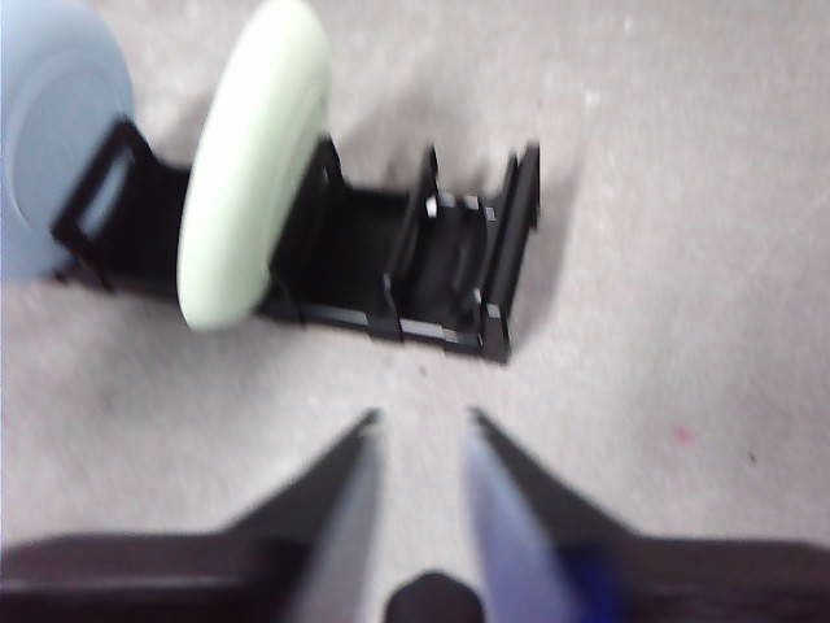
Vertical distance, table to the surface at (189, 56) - 0.000 m
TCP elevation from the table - 0.235 m
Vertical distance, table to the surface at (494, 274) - 0.075 m
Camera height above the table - 0.357 m
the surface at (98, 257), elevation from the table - 0.030 m
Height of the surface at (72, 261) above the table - 0.038 m
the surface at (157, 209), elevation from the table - 0.016 m
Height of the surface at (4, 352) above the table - 0.000 m
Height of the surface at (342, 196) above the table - 0.022 m
